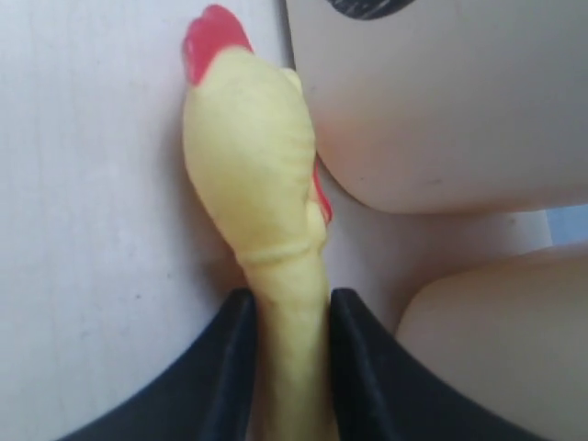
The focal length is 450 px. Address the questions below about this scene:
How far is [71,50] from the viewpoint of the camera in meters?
0.12

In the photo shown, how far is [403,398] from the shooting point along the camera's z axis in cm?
7.0

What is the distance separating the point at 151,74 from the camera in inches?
5.11

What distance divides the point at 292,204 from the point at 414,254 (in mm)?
118

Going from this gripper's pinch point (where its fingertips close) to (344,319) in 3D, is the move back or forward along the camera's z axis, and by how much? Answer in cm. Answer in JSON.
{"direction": "back", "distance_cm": 2.5}

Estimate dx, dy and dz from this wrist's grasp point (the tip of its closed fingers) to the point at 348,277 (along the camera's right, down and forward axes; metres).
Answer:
(0.021, -0.003, 0.049)

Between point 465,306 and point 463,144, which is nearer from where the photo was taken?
point 463,144

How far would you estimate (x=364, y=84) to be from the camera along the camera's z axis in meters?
0.15

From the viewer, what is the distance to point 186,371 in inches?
2.97

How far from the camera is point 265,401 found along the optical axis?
0.226 ft

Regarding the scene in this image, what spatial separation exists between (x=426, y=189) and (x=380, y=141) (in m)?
0.03

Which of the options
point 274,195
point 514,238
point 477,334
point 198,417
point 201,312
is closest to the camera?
point 198,417

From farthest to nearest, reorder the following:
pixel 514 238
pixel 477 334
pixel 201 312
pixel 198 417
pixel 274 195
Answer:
pixel 514 238 → pixel 477 334 → pixel 201 312 → pixel 274 195 → pixel 198 417

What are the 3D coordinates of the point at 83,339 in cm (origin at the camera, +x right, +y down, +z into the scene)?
(-4.8, 3.1, 10.3)

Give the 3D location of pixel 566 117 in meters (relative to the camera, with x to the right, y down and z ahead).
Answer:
(0.068, -0.021, 0.114)

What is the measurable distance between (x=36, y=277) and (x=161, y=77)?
6.4 cm

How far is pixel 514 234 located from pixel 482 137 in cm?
18.2

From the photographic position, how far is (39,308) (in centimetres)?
9.9

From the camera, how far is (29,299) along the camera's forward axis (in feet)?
0.32

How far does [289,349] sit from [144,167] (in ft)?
0.20

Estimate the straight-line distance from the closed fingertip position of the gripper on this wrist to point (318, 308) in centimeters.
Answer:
1.9

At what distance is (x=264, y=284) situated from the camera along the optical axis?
10.5 centimetres

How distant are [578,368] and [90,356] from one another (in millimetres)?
126

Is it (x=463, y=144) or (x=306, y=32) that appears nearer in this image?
(x=463, y=144)

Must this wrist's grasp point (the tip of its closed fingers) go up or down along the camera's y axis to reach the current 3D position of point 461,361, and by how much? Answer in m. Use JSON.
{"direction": "down", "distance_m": 0.021}

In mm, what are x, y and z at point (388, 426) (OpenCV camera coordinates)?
(13, 30, 61)

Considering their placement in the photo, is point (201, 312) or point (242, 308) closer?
point (242, 308)
